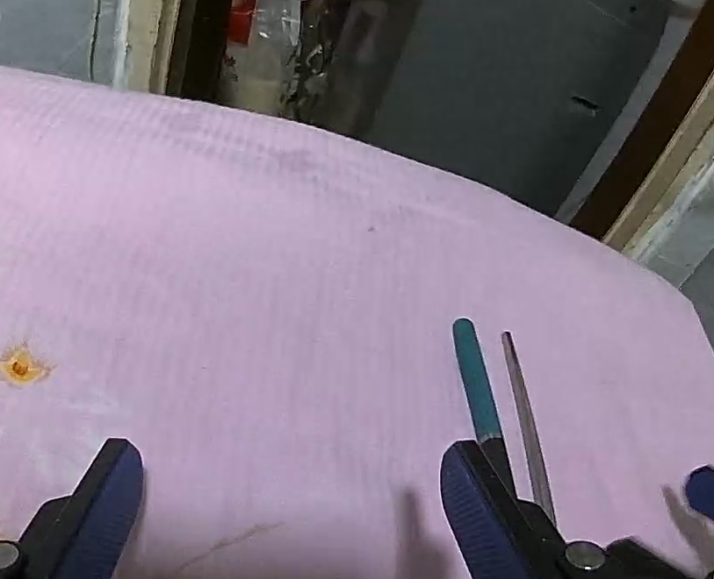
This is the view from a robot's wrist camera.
Query: Find the difference in distance from the camera, the point at (458,63) versus the point at (625,416). Use millimeters. Roughly is fine. Tell me briefly.
Result: The point at (458,63) is 673 mm farther back.
Query: What's the camera's distance to the point at (650,350), in millimeters? Roughly is fine. Tell me briefly.
Result: Somewhere near 240 mm.
Query: Give me the difference in range between the point at (316,96) and the point at (675,73), the first being farther. Use millimeters. Roughly is fine. Tell me briefly.
Result: Approximately 842 mm.
Query: Please tell me the depth of the point at (582,71) as seen from the camera. Use millimeters. Roughly is fine. Tell me briefly.
Result: I'd estimate 900 mm.
